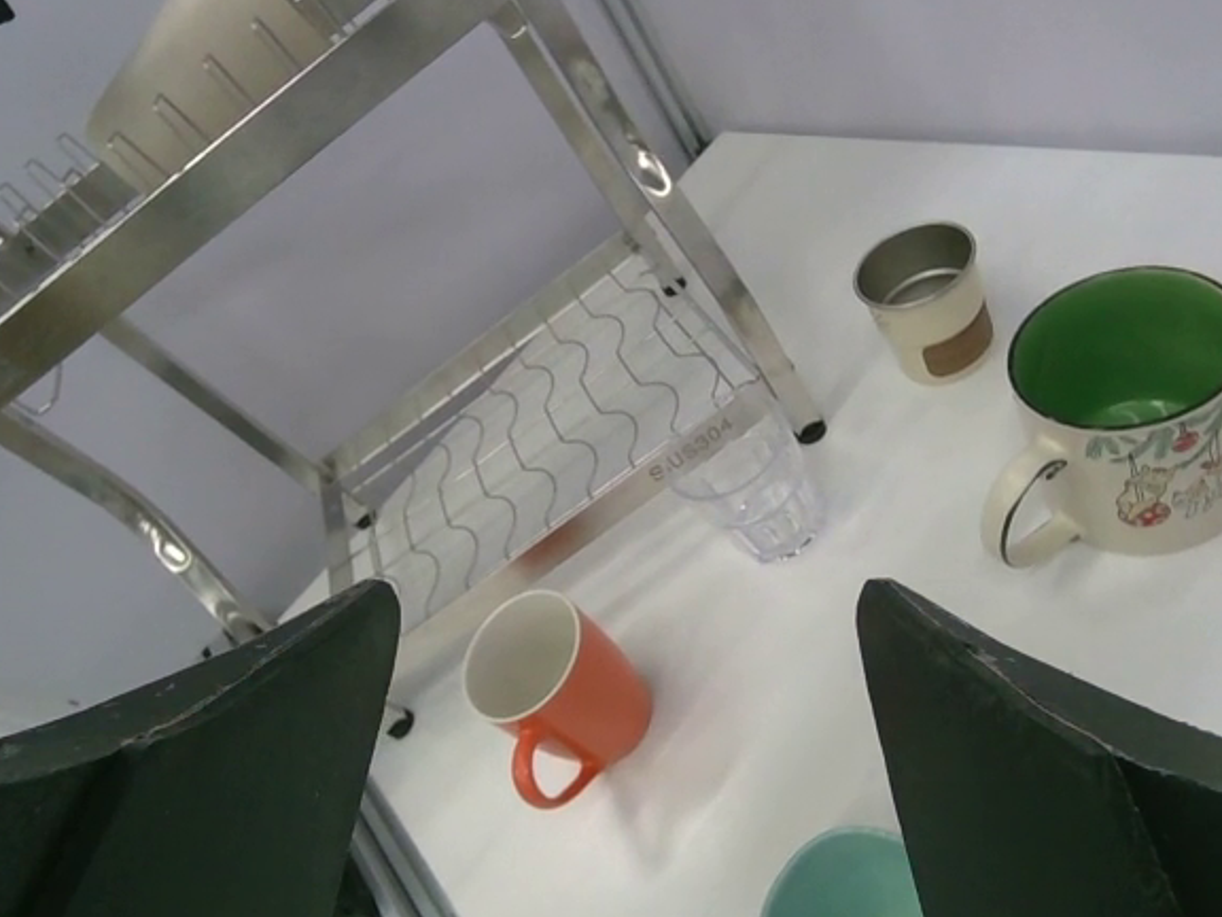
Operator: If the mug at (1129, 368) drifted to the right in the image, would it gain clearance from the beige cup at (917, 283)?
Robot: Yes.
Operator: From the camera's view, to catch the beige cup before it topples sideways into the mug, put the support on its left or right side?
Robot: Right.
